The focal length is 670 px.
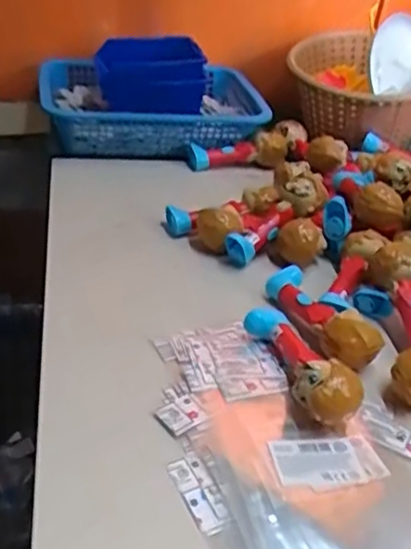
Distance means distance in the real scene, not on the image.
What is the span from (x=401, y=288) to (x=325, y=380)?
15.8cm

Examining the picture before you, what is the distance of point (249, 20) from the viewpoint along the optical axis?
99.4cm

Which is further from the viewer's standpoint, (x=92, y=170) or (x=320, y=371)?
(x=92, y=170)

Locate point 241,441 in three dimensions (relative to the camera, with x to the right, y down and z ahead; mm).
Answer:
(25, 114, 455)

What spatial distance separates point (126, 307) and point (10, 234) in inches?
25.67

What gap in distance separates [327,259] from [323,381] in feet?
0.784

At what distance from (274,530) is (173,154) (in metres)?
0.543

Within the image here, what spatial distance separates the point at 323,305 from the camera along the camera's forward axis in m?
0.568

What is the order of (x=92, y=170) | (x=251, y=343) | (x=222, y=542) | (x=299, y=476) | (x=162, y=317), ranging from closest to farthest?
(x=222, y=542) → (x=299, y=476) → (x=251, y=343) → (x=162, y=317) → (x=92, y=170)

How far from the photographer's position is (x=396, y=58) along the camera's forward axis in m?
0.863

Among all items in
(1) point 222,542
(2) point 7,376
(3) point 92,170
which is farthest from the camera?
(2) point 7,376

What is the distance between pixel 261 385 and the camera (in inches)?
20.00

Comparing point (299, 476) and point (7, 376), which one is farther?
point (7, 376)

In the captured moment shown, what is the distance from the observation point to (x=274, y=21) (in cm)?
101.8

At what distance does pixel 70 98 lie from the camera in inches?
36.65

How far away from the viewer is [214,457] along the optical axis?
17.64 inches

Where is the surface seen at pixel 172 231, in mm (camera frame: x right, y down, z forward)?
(-35, -44, 692)

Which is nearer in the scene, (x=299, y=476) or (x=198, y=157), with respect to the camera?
(x=299, y=476)

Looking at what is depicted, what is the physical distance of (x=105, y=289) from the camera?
67.7 cm

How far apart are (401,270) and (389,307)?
0.043 metres

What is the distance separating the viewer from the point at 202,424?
1.541 ft

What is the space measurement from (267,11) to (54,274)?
551 millimetres

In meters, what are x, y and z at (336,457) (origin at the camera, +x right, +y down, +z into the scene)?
(0.089, 0.125, 0.455)
